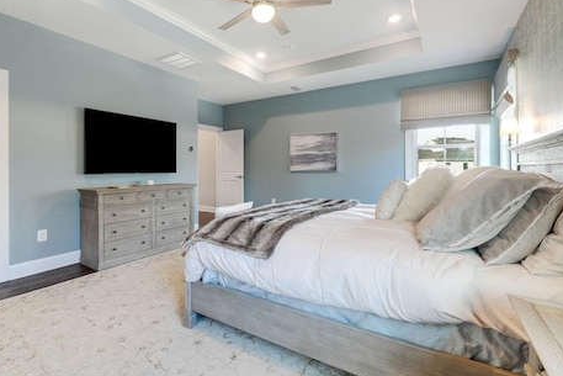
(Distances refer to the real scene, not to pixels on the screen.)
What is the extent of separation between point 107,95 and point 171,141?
1094 millimetres

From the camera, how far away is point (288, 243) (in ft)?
5.49

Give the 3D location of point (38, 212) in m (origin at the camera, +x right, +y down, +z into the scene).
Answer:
(-2.57, 0.26, 2.90)

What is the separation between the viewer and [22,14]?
97.7 inches

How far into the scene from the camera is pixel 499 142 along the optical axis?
13.9 feet

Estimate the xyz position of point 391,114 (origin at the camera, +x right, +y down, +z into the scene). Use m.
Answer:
(1.68, -1.18, 4.81)

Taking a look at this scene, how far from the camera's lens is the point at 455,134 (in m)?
4.61

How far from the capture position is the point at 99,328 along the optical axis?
1994 mm

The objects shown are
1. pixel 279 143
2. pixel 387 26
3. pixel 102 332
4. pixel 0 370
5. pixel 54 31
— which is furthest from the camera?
pixel 279 143

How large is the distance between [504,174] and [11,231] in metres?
3.89

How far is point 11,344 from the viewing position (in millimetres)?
1764

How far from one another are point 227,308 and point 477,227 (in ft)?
4.61

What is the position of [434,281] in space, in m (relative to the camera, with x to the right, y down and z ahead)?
(0.60, 0.37, 1.31)

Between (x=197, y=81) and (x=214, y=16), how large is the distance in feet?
5.45

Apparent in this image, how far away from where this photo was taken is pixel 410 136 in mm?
4785

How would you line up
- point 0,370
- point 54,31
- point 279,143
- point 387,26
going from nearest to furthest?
point 0,370 < point 54,31 < point 387,26 < point 279,143

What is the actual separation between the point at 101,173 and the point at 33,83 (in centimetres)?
118

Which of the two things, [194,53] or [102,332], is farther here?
[194,53]

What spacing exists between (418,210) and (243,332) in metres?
1.43

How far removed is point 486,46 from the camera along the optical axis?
369cm

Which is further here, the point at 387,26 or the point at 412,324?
the point at 387,26

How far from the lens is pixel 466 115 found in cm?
429

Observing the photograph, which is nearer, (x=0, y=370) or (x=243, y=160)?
(x=0, y=370)
